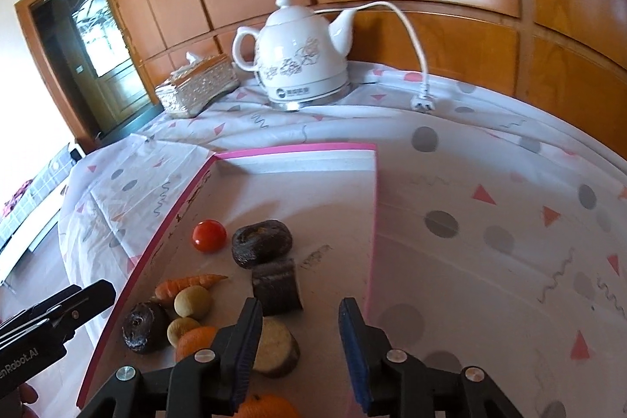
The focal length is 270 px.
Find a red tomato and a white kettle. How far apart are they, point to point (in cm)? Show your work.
Red tomato: at (209, 236), depth ≈ 21.6 cm
White kettle: at (299, 65), depth ≈ 34.3 cm
Gap in the image plane ≈ 26.2 cm
Depth gap = 34.3 − 21.6 = 12.7 cm
Distance = √(gap in the image plane² + depth gap²) = √(26.2² + 12.7²) = 29.1 cm
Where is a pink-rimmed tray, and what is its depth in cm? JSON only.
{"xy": [321, 187], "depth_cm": 25.3}
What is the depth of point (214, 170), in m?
0.295
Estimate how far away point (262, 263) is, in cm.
18.5
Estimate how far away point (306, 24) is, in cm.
31.2
